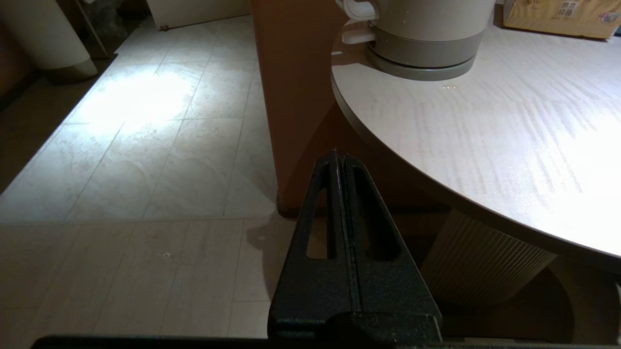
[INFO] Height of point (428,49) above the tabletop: 3.6 centimeters
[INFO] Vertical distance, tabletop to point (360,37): 3.5 centimeters
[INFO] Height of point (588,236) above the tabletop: 0.0 centimeters
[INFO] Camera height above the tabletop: 20.5 centimeters
